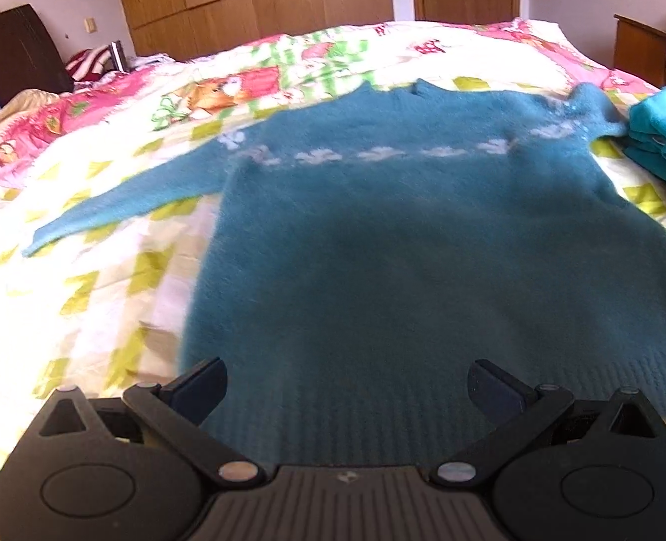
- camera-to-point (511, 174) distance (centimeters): 33.2
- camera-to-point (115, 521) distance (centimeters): 4.1
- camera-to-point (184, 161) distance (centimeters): 44.3
